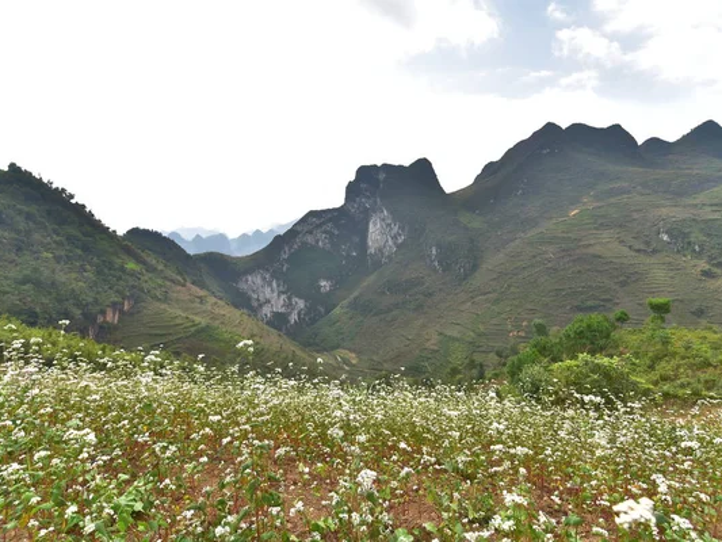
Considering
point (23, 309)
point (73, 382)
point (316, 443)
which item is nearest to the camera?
point (316, 443)

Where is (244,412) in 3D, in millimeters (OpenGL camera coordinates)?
(-2730, -3343, -8160)

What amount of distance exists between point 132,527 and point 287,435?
11.3 ft

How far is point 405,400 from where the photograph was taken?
1164 cm

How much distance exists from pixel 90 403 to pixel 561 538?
31.6 feet

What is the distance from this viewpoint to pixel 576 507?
6166 mm

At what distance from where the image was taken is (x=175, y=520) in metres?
4.85

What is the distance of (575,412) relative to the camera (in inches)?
452

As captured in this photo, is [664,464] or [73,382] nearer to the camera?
[664,464]

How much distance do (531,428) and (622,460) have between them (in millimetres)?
2027

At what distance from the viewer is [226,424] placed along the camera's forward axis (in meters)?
7.78

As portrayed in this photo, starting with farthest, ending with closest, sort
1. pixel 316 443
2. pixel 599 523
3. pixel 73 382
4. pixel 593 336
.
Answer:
1. pixel 593 336
2. pixel 73 382
3. pixel 316 443
4. pixel 599 523

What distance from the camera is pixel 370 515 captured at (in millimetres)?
4325

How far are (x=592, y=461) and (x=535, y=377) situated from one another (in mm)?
15097

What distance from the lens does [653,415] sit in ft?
41.3

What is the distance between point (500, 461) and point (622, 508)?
652 cm

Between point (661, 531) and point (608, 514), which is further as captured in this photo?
point (608, 514)

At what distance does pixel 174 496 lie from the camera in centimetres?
568

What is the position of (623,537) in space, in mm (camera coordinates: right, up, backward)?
(3256, -3302, -4224)

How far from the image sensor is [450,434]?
7.27 meters

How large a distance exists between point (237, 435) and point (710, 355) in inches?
1422

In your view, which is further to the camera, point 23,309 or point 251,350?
point 23,309

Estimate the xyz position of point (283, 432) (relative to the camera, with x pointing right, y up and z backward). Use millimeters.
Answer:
(-1788, -3780, -8059)
